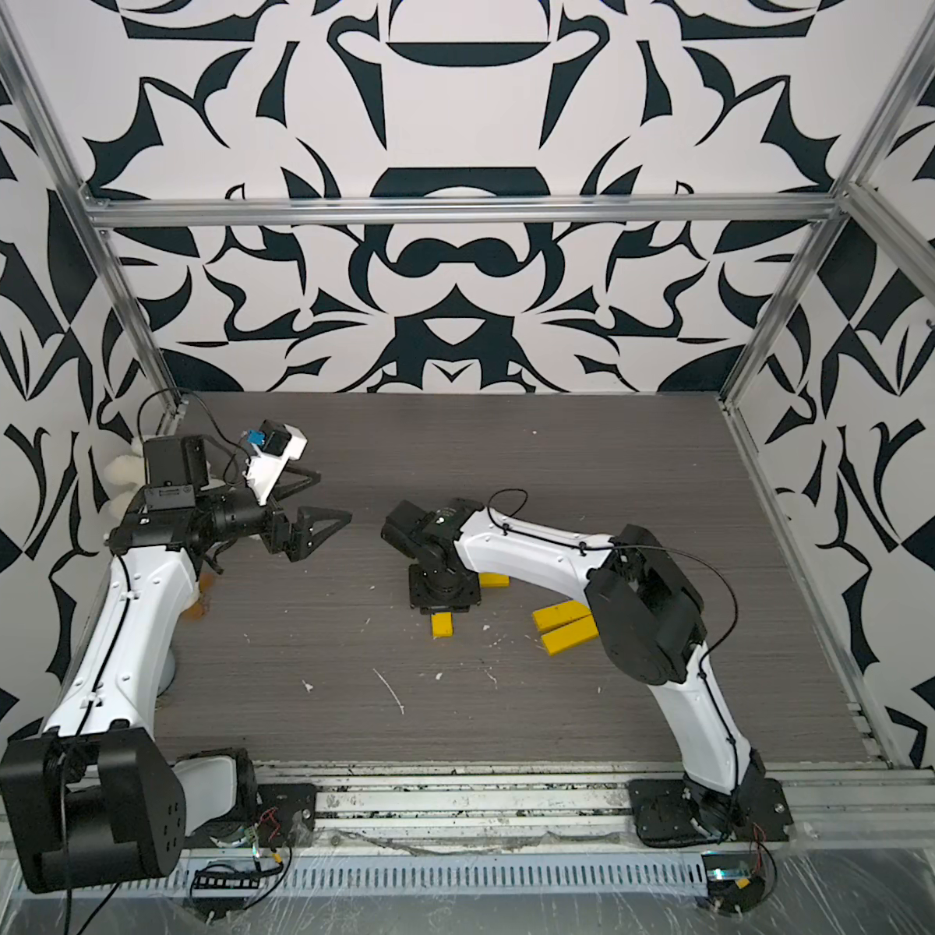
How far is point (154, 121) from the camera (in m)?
0.852
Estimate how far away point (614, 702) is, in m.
0.853
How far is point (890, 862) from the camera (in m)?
0.726
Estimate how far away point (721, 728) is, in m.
0.617
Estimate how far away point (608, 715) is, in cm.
84.3
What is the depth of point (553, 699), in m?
0.857
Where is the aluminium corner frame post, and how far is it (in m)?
(921, 65), 0.778 m
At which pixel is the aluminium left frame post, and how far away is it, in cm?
(7, 56), 76.1 cm
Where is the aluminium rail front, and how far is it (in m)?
(859, 813), 0.774 m
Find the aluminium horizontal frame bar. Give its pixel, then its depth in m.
(218, 209), 0.949 m
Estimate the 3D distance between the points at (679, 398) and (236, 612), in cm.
96.4
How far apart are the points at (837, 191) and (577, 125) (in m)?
0.435
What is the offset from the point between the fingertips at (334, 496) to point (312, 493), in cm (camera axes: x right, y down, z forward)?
-3.2, -0.3, 1.6
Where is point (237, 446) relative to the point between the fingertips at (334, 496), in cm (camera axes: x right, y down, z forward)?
-8.8, -6.2, -11.5
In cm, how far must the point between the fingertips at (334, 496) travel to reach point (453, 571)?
18.1
